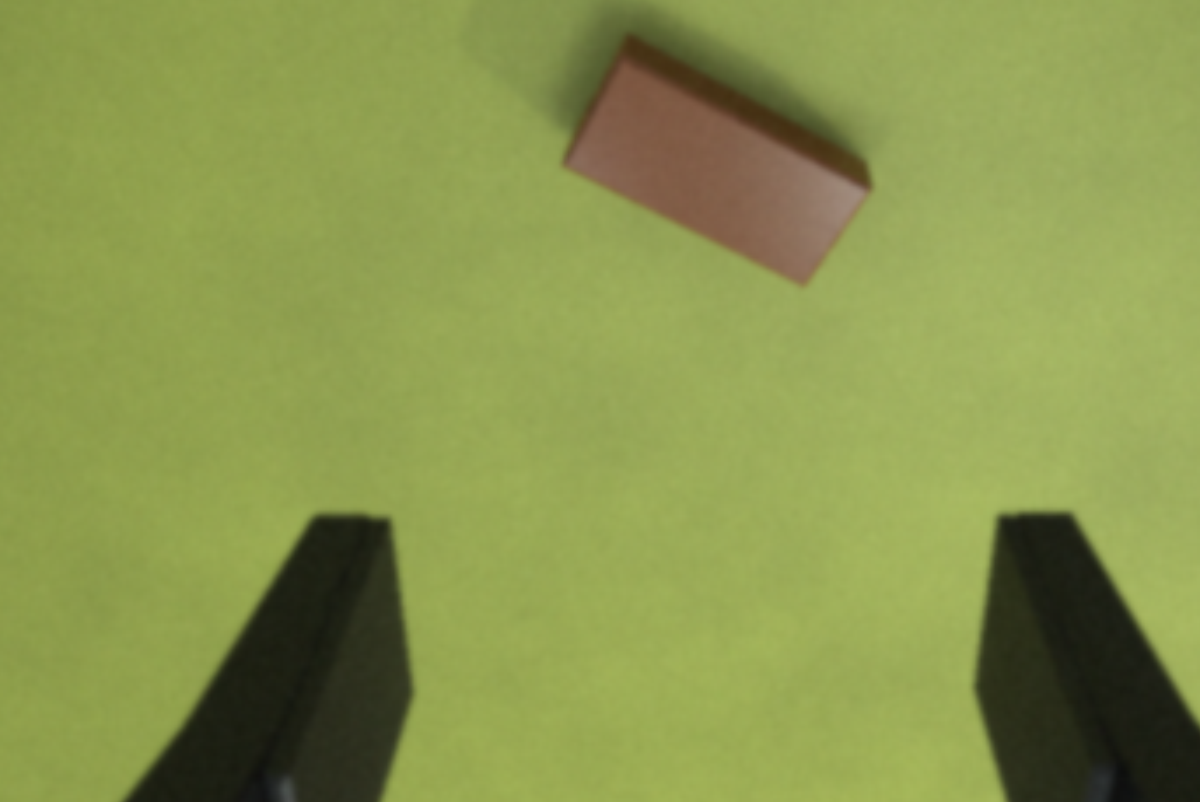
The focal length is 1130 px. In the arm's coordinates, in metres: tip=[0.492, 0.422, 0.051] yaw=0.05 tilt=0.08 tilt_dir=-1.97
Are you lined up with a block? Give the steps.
Block: at (715, 162)
Going straight down, the gripper lands at: (719, 146)
Offset right in the image ≈ 0.000 m
Offset up in the image ≈ -0.004 m
Image right, in the arm's axes = (cos(yaw), sin(yaw)) = (cos(0.05), sin(0.05)) = (0.999, 0.050)
Image up, in the arm's axes = (-sin(yaw), cos(yaw)) = (-0.050, 0.999)
Move = offset right × image right + offset up × image up = 0.000 × (0.999, 0.050) + (-0.004) × (-0.050, 0.999) = (0.000, -0.004) m
Goal = tip + move = (0.492, 0.422) + (0.000, -0.004) = (0.492, 0.418) m
Length of the move = √(0.000² + (-0.004)²) = 0.004 m
Lined up (within 0.02 m)? 0.004 < 0.02, so yes
